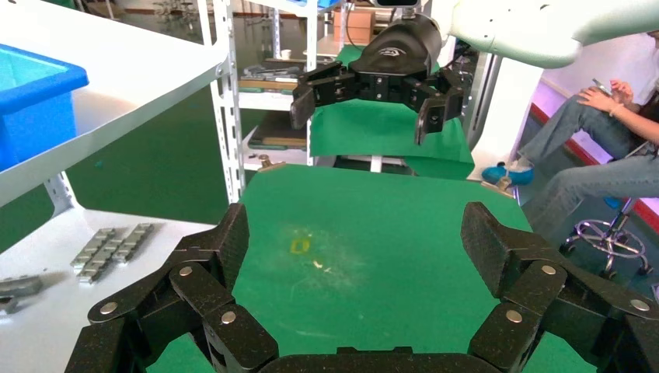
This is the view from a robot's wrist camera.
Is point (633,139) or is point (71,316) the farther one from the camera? point (633,139)
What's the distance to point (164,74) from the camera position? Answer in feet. 1.7
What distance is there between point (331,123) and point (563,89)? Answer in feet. 10.1
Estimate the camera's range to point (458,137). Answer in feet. 4.4
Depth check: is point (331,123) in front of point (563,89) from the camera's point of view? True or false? true
